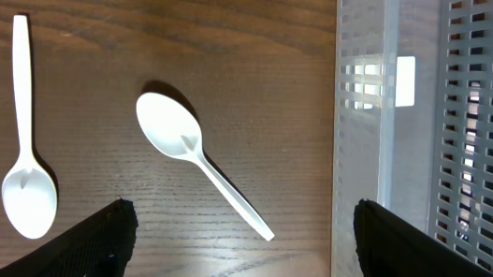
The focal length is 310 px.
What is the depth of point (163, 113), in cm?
23.6
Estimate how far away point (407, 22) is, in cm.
27.3
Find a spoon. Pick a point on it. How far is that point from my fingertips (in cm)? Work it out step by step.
Where the fingertips would meet: at (238, 216), depth ≈ 9.5 cm
Spoon: at (169, 125), depth ≈ 23.9 cm
Forward = object depth − fingertip depth = 23.9 − 9.5 = 14.4 cm
Right of the fingertips ≈ -5.6 cm
Down from the fingertips ≈ -2.1 cm
Distance = √(forward² + right² + down²) = √(14.4² + (-5.6)² + (-2.1)²) = 15.6 cm
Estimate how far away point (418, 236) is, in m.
0.068
